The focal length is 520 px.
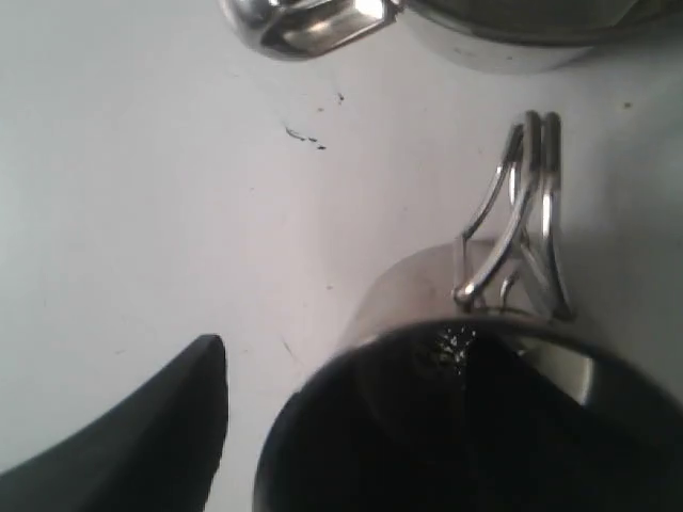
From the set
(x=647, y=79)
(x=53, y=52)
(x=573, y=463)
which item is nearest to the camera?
(x=573, y=463)

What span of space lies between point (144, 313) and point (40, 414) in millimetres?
62

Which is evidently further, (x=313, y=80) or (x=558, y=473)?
(x=313, y=80)

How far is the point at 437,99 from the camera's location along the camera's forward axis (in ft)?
0.521

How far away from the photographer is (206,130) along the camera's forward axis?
0.174 m

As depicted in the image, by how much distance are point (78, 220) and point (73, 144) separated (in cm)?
2.7

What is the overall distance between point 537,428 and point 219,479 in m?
0.145

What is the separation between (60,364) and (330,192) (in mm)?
122

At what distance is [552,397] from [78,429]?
0.181m

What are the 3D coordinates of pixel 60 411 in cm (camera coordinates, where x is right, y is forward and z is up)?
(-10.6, 20.1, -6.8)

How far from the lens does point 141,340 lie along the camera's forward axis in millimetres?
190

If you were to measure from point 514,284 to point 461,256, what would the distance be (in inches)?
0.69

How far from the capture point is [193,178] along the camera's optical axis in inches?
6.99

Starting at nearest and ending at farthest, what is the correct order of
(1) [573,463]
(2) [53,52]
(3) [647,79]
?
(1) [573,463] → (3) [647,79] → (2) [53,52]

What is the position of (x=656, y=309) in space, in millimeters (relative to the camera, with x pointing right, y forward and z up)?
(93, 155, -23)

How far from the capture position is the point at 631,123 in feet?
0.490

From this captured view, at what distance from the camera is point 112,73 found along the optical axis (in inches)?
7.01

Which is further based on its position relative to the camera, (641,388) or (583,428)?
(641,388)

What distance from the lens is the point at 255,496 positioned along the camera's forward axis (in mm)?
190

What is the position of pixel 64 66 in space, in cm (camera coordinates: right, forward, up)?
(-9.4, 18.1, 5.7)

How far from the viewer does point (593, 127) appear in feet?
0.497

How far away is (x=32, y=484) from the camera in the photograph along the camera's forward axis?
63 mm

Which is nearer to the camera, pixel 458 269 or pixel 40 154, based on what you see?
pixel 458 269
